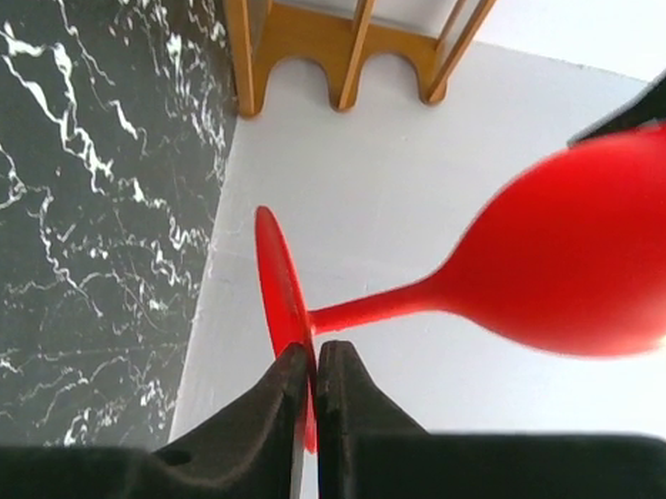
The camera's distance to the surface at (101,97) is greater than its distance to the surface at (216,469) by 283mm.
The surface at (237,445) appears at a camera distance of 77mm.
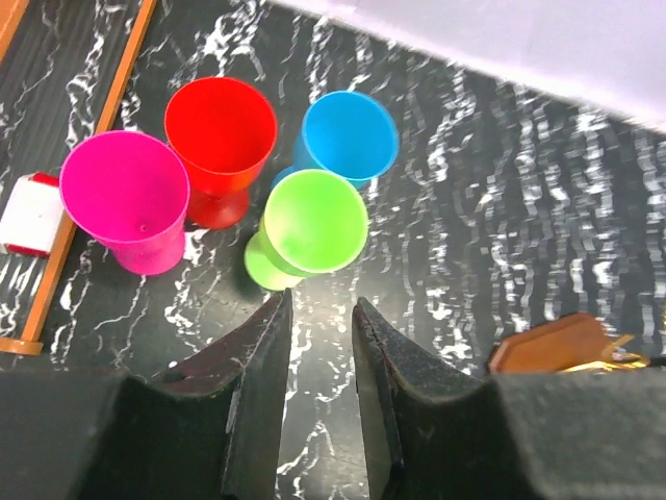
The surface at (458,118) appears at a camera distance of 598mm.
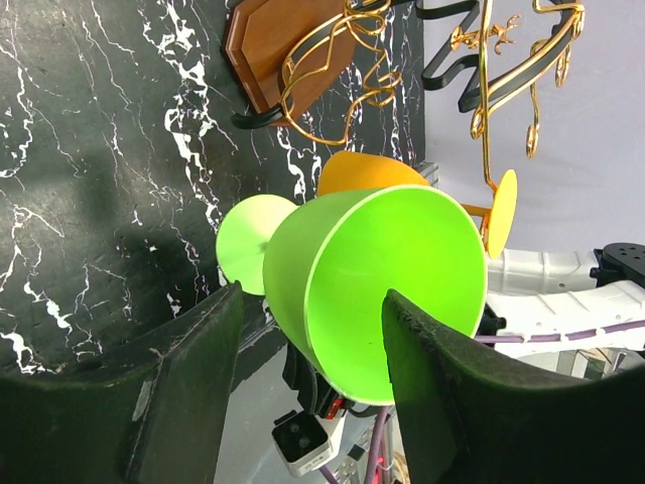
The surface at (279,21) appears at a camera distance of 419mm.
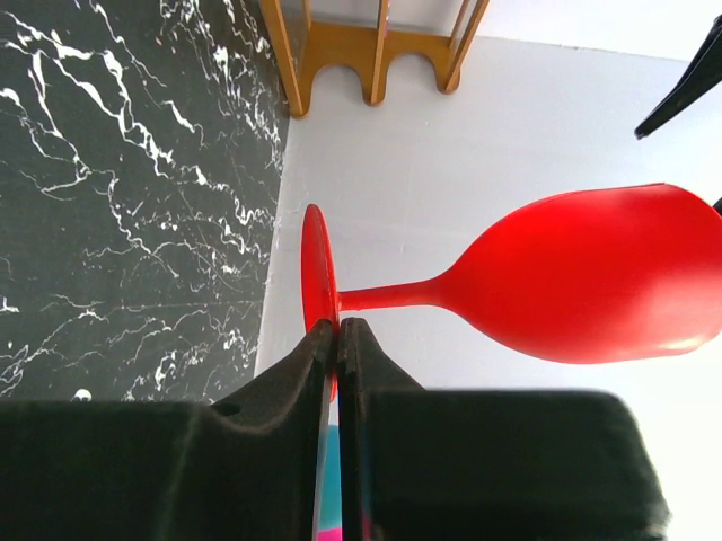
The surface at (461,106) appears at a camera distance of 829mm.
